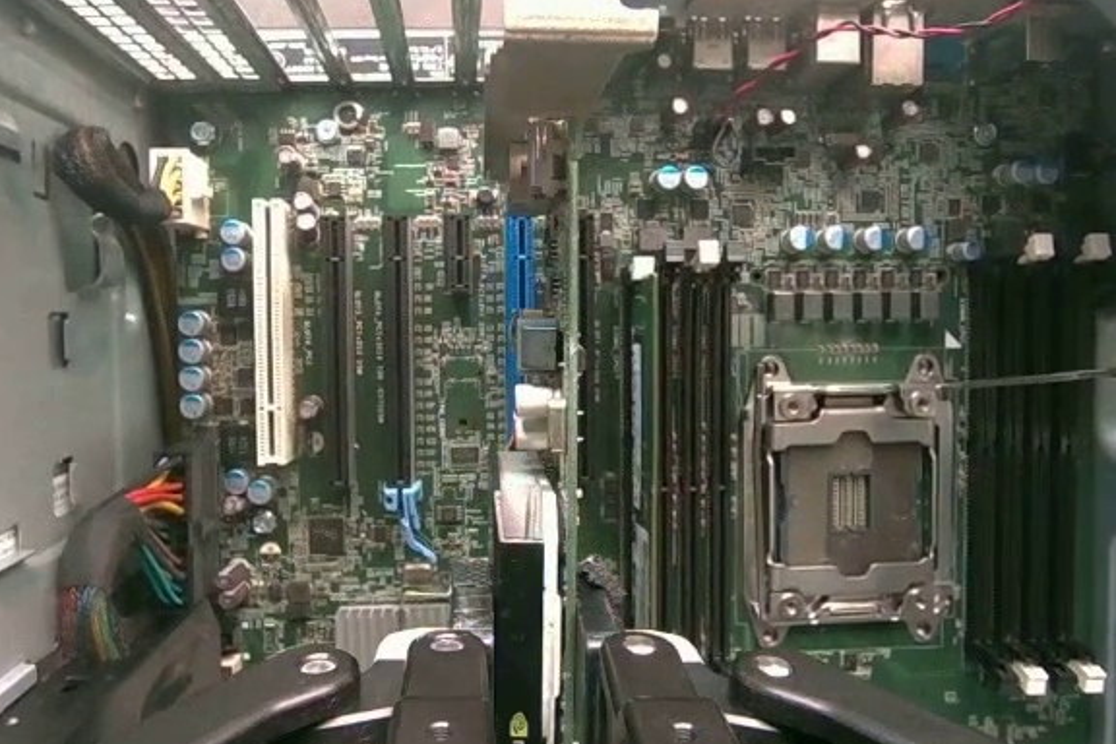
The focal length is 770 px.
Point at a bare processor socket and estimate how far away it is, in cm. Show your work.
Location: (845, 502)
Edges: (847, 385), (851, 621)
Size in the image = sqrt((851 - 847)**2 + (621 - 385)**2) = 236 px
Actual size ~ 8.3 cm
Distance = focal length * actual size / size in the image = 770 * 8.3 / 236 = 27.1 cm
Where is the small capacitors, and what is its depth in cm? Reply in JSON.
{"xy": [202, 378], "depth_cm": 25.0}
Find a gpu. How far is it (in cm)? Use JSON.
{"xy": [526, 727], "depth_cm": 11.5}
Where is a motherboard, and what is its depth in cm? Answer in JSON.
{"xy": [460, 378], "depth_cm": 26.1}
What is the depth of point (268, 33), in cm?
21.1
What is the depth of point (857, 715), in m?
0.088
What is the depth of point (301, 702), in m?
0.090
